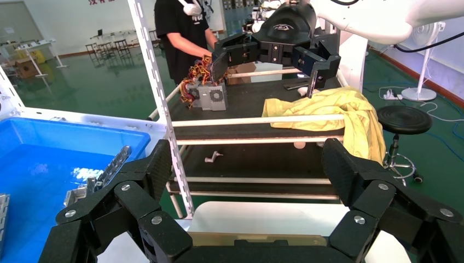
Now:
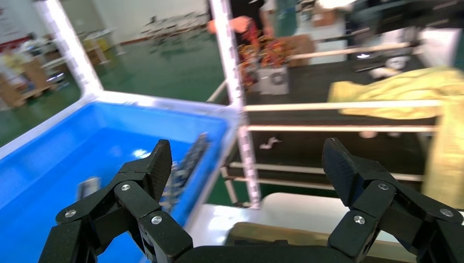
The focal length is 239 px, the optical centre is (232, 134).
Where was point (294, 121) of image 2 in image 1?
[229, 135]
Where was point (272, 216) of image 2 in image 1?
[203, 224]
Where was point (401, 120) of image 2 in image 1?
[318, 132]
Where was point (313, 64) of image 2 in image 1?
[251, 82]
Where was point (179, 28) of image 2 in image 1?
[129, 42]
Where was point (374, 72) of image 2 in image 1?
[301, 90]
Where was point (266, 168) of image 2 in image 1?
[209, 181]
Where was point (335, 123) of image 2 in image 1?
[265, 136]
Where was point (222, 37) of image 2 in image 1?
[145, 60]
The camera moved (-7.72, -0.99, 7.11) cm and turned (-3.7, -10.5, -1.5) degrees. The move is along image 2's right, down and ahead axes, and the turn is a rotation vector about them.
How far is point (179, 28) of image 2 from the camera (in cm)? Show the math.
Same point in image 1: (129, 42)
Lens distortion: small
Without the rotation = (129, 42) rotated by (3.7, 10.5, 1.5) degrees = (178, 28)
Parallax in x = 178 - 179 = -1 px, too small to triangulate
Depth by eye ≈ 606.5 cm
